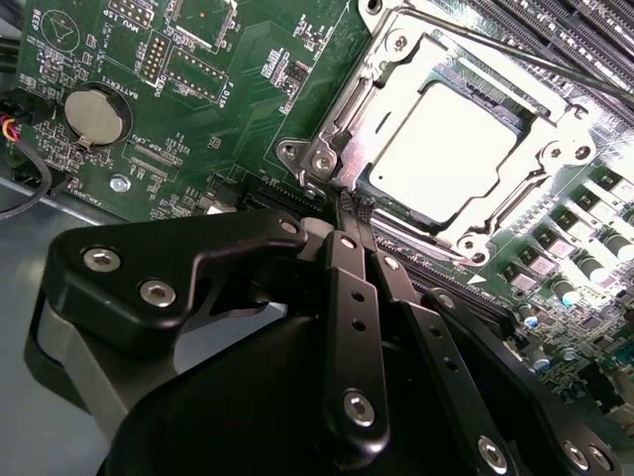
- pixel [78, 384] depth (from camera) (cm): 7.0
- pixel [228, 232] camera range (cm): 9.8
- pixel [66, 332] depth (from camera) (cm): 7.1
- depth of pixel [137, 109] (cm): 14.1
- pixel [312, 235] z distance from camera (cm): 12.6
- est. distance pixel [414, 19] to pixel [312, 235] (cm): 7.4
